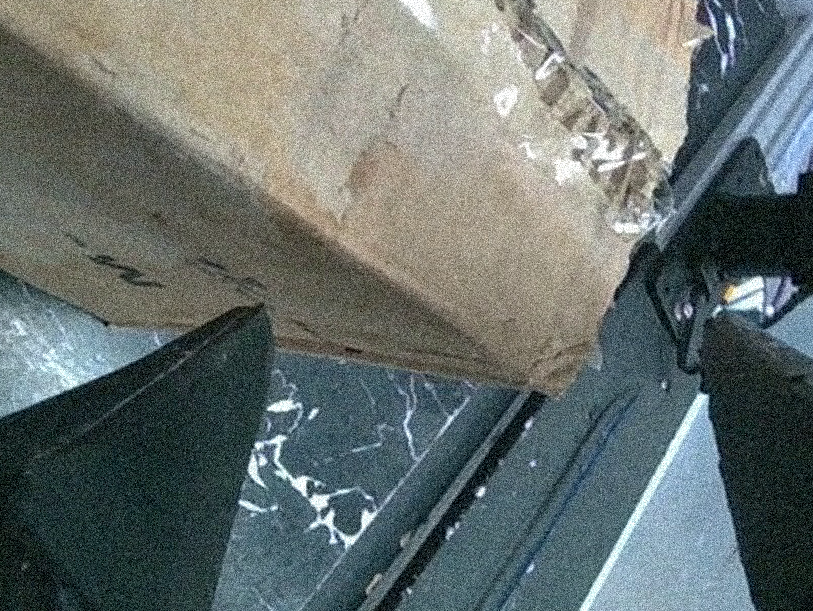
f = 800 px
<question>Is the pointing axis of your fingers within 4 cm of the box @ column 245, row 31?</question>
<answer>no</answer>
